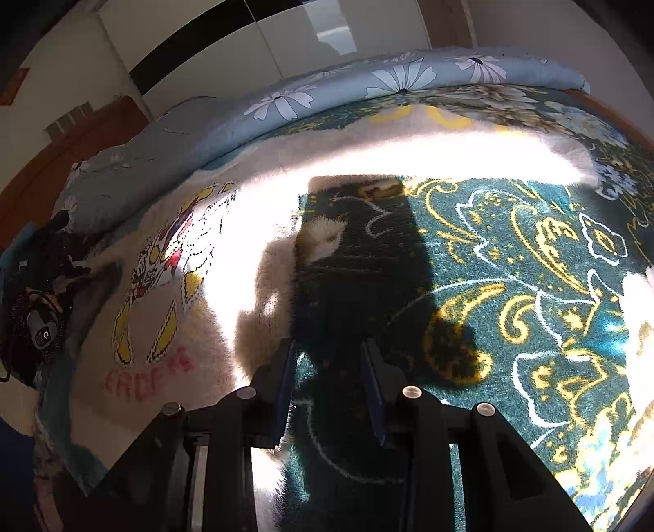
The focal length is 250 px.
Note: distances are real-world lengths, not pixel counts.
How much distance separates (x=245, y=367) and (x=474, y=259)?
0.477 ft

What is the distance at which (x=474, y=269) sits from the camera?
0.404 feet

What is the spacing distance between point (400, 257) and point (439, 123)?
15.7 cm

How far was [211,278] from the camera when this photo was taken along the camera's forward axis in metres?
0.181

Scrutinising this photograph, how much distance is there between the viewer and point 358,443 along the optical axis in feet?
0.319

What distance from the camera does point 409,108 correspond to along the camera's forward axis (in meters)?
0.204

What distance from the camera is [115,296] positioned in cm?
25.8

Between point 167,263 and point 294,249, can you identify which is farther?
point 167,263

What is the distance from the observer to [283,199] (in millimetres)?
229

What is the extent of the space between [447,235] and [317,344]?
10.4 cm

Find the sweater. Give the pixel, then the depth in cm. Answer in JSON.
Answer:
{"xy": [172, 287], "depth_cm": 19.6}

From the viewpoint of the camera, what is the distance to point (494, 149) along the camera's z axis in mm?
168

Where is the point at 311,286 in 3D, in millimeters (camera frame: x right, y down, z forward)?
(-9, 3, 162)

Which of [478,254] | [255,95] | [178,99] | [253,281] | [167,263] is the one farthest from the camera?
[178,99]

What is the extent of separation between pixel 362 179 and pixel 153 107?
215.2 centimetres

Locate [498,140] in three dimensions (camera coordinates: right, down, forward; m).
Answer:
(0.166, -0.137, 0.170)

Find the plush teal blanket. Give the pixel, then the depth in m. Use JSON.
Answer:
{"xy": [511, 266], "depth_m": 0.114}

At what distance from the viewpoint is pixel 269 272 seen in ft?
0.580

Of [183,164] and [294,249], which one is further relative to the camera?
[183,164]
